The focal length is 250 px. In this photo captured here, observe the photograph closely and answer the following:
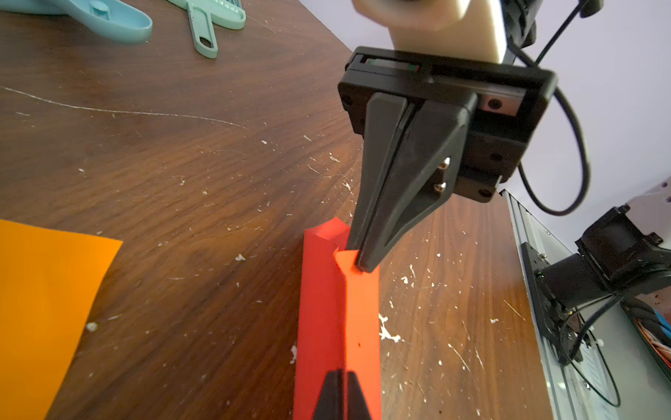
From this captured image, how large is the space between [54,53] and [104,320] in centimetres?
18.3

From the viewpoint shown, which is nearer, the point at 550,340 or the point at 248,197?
the point at 248,197

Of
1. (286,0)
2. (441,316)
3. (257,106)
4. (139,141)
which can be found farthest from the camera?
(286,0)

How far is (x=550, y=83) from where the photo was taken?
0.108 metres

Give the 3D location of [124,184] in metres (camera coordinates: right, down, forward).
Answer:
(-0.124, -0.014, 0.153)

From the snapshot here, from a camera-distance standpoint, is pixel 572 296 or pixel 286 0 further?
pixel 286 0

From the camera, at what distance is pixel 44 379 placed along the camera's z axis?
0.092m

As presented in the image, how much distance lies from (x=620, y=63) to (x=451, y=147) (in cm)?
61.3

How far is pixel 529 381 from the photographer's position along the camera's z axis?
242 mm

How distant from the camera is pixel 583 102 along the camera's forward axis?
20.02 inches

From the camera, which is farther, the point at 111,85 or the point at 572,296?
the point at 572,296

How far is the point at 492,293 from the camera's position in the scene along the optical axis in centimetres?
30.2

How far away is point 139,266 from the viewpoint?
5.15 inches

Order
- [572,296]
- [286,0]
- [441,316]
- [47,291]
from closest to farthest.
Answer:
[47,291] < [441,316] < [572,296] < [286,0]

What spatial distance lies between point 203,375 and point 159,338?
26mm

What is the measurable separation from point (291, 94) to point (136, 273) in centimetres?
26.0

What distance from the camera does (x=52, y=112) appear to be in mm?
157

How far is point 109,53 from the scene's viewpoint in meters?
0.209

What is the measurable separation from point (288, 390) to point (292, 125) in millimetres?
235

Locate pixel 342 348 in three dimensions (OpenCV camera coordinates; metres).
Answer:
(0.003, 0.053, 0.101)

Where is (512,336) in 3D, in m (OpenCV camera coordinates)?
(0.196, 0.131, 0.271)

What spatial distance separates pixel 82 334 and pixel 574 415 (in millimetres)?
417

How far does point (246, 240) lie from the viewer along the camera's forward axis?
17.1 cm
